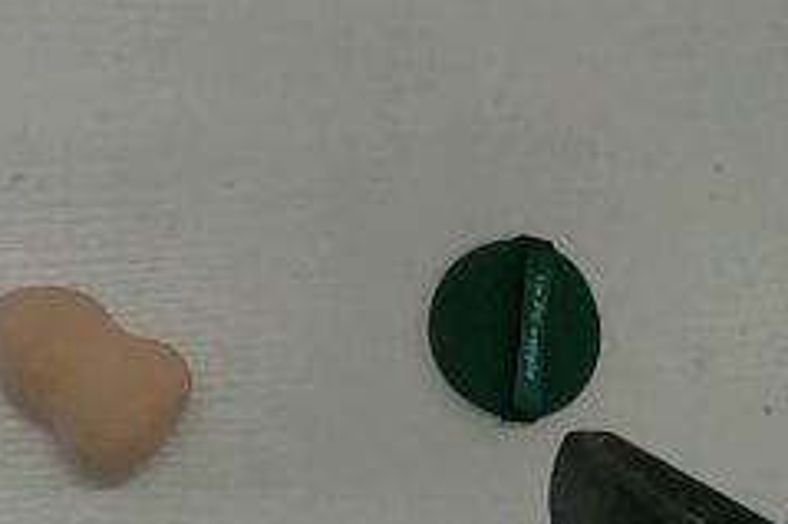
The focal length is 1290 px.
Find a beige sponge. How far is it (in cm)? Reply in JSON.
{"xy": [97, 383], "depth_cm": 31.7}
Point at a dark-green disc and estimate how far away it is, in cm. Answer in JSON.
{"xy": [515, 318], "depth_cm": 36.6}
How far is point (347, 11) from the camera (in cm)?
38.0
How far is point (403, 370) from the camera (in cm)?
36.4
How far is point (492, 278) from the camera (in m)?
0.368
